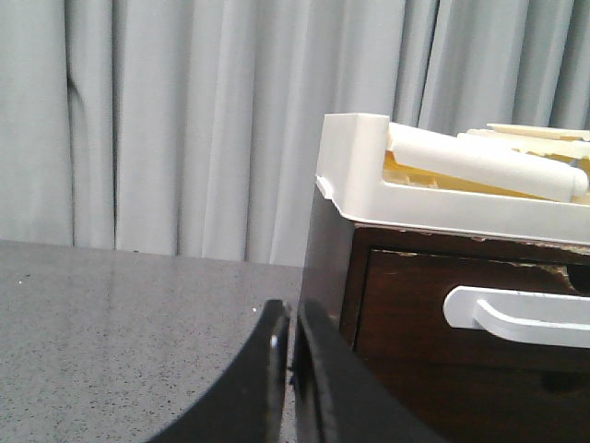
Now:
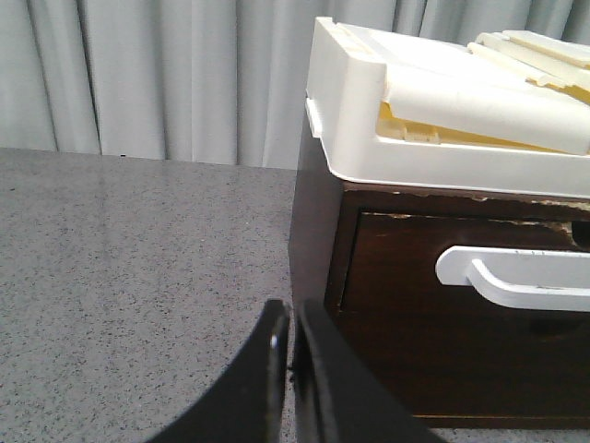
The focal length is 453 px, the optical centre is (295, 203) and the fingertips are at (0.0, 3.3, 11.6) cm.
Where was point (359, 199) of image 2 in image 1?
[369, 236]
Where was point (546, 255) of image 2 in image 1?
[547, 297]
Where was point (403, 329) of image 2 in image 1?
[416, 380]
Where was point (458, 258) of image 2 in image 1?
[464, 299]
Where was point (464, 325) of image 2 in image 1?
[476, 376]
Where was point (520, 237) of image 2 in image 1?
[520, 280]
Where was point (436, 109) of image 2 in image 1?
[434, 156]
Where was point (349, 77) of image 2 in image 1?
[358, 130]
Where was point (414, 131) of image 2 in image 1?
[416, 181]
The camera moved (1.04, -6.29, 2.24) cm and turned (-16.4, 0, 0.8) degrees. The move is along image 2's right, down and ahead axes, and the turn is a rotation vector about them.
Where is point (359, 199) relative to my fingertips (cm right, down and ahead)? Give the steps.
Match in image 1: (369, 236)
Lens distortion: small
With the camera's turn undone = (369, 236) rotated by (16.4, 0, -0.8) degrees = (370, 104)
Disparity in y = 104 - 199 = -95 px
Pixels from centre = 104 - 203 = -99 px
Depth = (focal length * move down - pixels from centre * move ahead) / disparity = (453 * (-6.29) - (-99) * 2.24) / (-95) = (-2849.37 - (-221.76)) / (-95) = -2627.61 / (-95) = 27.7 cm
Right of the camera = (x - centre x) * depth / focal length = (359 - 295) * 27.7 / 453 = 3.9 cm
Down from the camera = (y - centre y) * depth / focal length = (199 - 203) * 27.7 / 453 = -0.2 cm
From the fingertips = (right, down, depth) - fingertips = (3.9, -0.2, 27.7) - (0.0, 3.3, 11.6) = (3.9, -3.5, 16.1) cm
Would the fingertips close on that exact spot? no
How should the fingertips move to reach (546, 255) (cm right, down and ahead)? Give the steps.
Match in image 1: (547, 297)
Lens distortion: small
With the camera's turn undone = (547, 297) rotated by (16.4, 0, -0.8) degrees = (543, 162)
Disparity in y = 162 - 255 = -93 px
Pixels from centre = 162 - 203 = -41 px
Depth = (focal length * move down - pixels from centre * move ahead) / disparity = (453 * (-6.29) - (-41) * 2.24) / (-93) = (-2849.37 - (-91.84)) / (-93) = -2757.53 / (-93) = 29.7 cm
Right of the camera: about 16.3 cm
Down from the camera: about 3.4 cm
From the fingertips = (right, down, depth) - fingertips = (16.3, 3.4, 29.7) - (0.0, 3.3, 11.6) = (16.3, 0.1, 18.1) cm
Would the fingertips close on that exact spot? no
